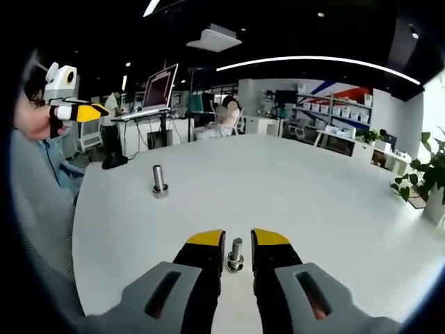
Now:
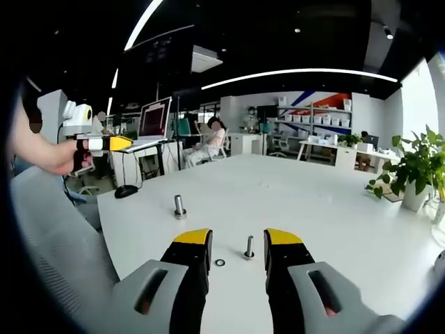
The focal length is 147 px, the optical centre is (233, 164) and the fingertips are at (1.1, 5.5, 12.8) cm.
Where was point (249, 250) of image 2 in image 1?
[235, 254]
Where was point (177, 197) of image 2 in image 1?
[156, 168]
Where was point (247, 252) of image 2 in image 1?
[233, 257]
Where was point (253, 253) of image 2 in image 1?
[242, 256]
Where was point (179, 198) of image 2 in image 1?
[158, 169]
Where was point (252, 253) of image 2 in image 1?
[240, 257]
